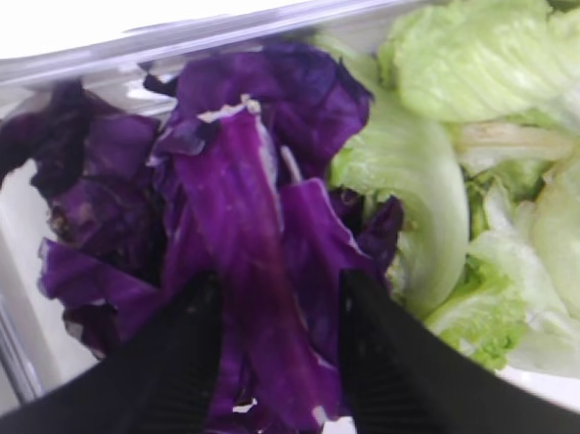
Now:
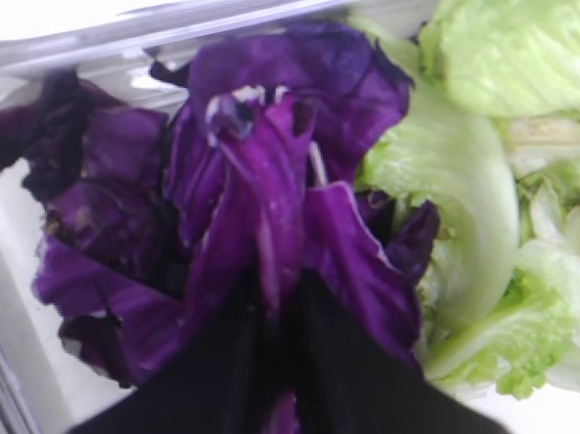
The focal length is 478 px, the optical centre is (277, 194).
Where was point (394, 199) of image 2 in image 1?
[363, 196]
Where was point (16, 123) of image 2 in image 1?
[27, 128]
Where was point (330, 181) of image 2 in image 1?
[305, 178]
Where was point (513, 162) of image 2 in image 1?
[466, 162]
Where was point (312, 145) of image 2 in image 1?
[284, 149]
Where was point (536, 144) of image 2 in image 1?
[484, 145]
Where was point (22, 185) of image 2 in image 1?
[31, 183]
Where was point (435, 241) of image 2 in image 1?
[400, 233]
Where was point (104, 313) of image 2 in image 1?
[103, 301]
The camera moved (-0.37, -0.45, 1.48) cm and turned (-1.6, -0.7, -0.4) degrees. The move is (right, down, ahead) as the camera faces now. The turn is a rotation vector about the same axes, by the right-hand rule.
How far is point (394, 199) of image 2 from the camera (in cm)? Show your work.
In image 1: (363, 196)
Lens distortion: small
Corrected for the turn = (363, 196) rotated by (1.6, 0.7, 0.4) degrees = (369, 183)
Disparity in x = 369 - 394 = -25 px
Pixels from centre = 369 - 277 = 92 px
Depth = (focal length × move right - pixels from centre × move ahead) / disparity = (478 × (-0.37) - 92 × 1.48) / (-25) = (-176.86 - 136.16) / (-25) = -313.02 / (-25) = 12.5 cm
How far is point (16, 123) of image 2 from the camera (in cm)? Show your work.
In image 1: (27, 128)
Lens distortion: small
Corrected for the turn = (27, 128) rotated by (1.6, 0.7, 0.4) degrees = (34, 113)
Disparity in x = 34 - 16 = 18 px
Pixels from centre = 34 - 277 = -243 px
Depth = (focal length × move right - pixels from centre × move ahead) / disparity = (478 × (-0.37) - (-243) × 1.48) / 18 = (-176.86 - (-359.64)) / 18 = 182.78 / 18 = 10.2 cm
